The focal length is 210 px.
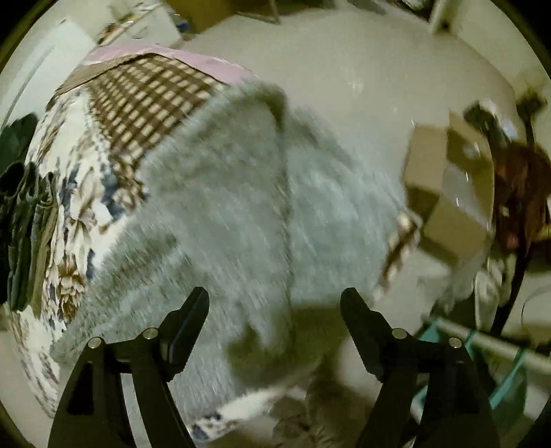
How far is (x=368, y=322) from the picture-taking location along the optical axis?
8.0cm

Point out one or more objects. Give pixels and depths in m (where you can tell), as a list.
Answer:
- cardboard box (450, 193)
- checked blanket (151, 93): 0.252 m
- teal rack (509, 379)

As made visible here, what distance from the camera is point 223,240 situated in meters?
0.212

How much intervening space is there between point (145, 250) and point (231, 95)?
0.716 feet

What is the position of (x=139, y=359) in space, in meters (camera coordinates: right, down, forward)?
(-0.050, 0.046, 0.055)

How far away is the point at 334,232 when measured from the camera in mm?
194

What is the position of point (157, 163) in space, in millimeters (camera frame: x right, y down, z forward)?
(-151, -88, 226)

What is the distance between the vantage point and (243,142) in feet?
0.737

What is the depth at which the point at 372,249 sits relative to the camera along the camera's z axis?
0.604ft

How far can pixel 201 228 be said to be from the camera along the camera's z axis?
8.42 inches

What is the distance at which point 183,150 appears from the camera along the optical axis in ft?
0.731

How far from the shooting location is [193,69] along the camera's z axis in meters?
0.259

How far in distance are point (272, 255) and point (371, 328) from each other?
0.460 ft

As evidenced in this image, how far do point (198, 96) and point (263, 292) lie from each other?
0.907 feet

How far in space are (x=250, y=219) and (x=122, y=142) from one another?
253 mm
